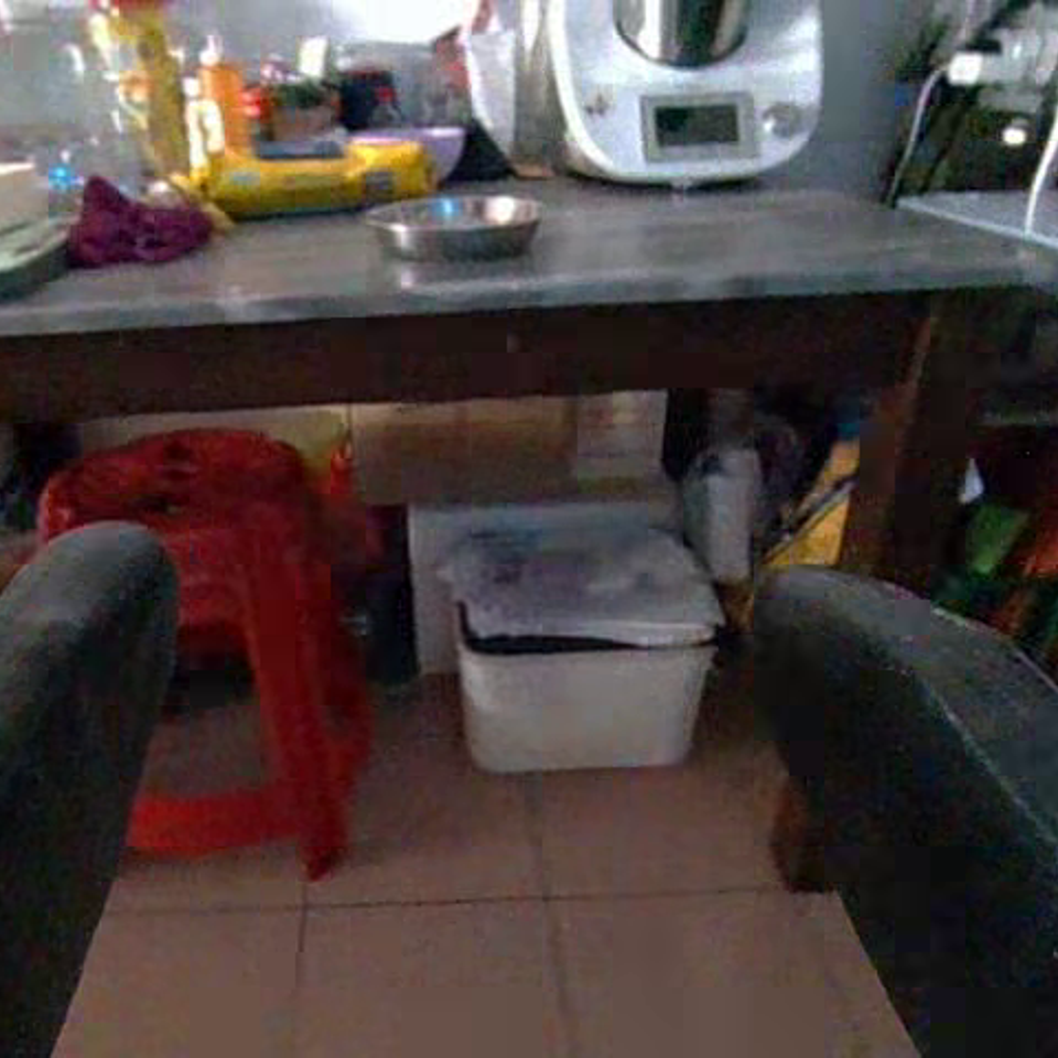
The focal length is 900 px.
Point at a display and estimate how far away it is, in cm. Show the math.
Location: (699, 126)
Edge pixels: (657, 126), (739, 126)
Apparent size = 739 - 657 = 82 px
Actual size ~ 8.6 cm
Distance = focal length * actual size / apparent size = 900 * 8.6 / 82 = 94.4 cm
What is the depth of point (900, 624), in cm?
8.0
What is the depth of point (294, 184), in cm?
90.7
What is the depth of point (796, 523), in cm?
108.9
